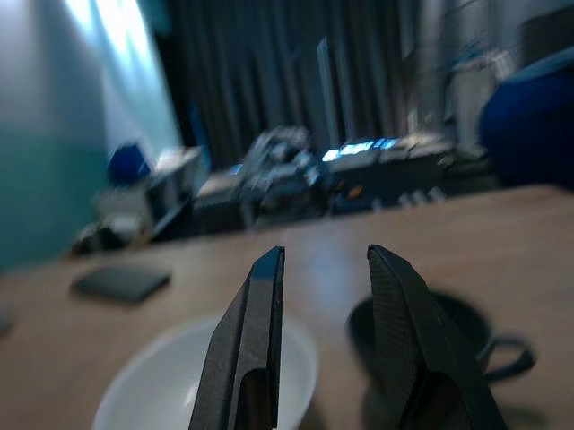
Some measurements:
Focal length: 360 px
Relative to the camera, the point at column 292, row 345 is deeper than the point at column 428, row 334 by 22 centimetres.
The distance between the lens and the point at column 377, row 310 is 9 centimetres.
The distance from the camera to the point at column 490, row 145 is 90 centimetres.
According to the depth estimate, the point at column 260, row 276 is 9 centimetres from the camera.
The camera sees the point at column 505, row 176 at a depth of 89 centimetres.
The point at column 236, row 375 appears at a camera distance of 6 centimetres.
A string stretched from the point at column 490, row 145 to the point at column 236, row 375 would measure 100 centimetres.
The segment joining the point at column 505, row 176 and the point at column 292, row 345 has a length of 82 centimetres.
